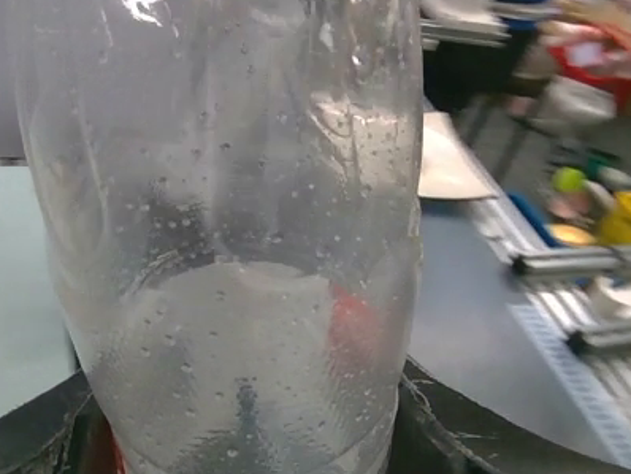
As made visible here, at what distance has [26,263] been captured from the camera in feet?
1.921

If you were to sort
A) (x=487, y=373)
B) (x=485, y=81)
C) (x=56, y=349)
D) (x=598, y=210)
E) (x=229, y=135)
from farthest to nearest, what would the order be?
(x=598, y=210)
(x=485, y=81)
(x=487, y=373)
(x=56, y=349)
(x=229, y=135)

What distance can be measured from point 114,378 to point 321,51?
54mm

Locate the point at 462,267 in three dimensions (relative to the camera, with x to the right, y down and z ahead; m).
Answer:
(0.180, 0.038, 0.780)

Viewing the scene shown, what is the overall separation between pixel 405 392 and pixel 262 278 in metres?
0.041

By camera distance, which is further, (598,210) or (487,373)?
(598,210)

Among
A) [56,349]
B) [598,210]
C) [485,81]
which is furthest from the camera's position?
[598,210]

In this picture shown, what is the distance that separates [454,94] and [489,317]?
2.984 ft

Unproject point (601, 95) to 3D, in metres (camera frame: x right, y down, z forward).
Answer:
(1.371, -0.674, 3.126)

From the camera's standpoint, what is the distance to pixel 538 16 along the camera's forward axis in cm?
141.0

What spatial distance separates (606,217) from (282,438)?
247.7cm

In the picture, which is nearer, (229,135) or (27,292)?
(229,135)

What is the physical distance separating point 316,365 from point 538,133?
309.4 cm

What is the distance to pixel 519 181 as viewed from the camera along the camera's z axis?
2498mm

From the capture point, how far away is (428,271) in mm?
755

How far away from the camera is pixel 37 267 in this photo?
1.923ft

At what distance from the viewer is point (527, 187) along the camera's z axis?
97.56 inches

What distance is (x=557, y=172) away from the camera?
2.587 m

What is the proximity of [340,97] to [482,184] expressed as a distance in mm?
852

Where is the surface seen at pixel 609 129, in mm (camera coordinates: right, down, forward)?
(1482, -540, 3282)

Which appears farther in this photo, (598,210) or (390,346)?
(598,210)

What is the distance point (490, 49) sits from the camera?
144.3 centimetres

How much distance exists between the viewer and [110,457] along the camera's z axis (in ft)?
0.334
